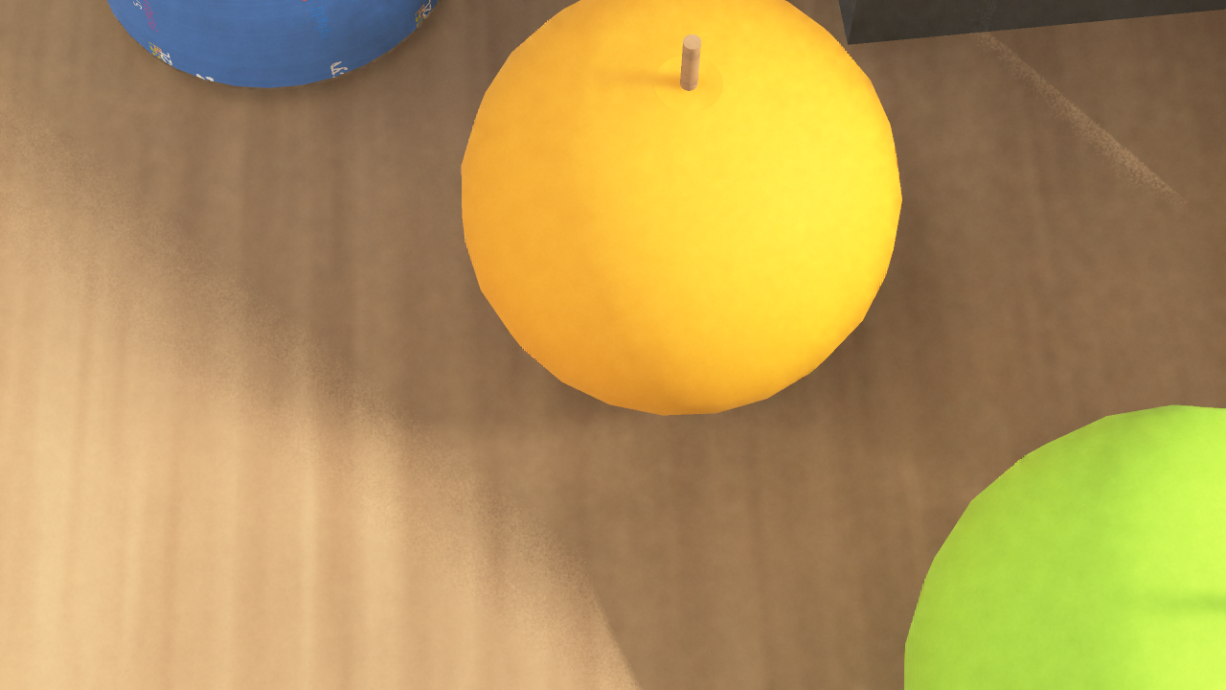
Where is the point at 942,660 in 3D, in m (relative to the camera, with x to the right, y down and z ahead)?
(0.043, 0.041, 0.256)

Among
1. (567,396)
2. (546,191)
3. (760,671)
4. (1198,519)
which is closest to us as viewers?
(1198,519)

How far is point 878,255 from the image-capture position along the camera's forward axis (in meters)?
0.294

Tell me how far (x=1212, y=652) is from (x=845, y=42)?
0.157 m

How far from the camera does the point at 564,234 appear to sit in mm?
280

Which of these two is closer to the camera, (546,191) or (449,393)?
(546,191)

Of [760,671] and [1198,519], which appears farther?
[760,671]

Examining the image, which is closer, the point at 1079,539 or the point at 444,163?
the point at 1079,539

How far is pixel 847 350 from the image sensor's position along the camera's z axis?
33.1cm

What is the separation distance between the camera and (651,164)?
27.6 cm

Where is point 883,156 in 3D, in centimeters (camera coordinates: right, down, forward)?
(4.0, -2.8, 29.2)

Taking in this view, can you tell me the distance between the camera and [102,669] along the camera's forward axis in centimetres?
30.6

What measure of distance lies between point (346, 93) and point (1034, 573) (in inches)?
6.41

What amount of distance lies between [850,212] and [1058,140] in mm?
82

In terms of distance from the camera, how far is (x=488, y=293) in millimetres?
301

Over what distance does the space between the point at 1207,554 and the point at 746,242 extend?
0.076 metres

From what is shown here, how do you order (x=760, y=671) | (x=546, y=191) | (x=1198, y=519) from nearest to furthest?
1. (x=1198, y=519)
2. (x=546, y=191)
3. (x=760, y=671)

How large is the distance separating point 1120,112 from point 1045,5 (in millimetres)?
23

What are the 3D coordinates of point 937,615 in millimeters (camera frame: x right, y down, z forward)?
(43, 36, 260)

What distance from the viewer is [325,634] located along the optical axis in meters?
0.309

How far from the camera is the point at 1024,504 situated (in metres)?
0.257

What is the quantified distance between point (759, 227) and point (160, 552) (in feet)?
0.365

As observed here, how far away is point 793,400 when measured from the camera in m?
0.327
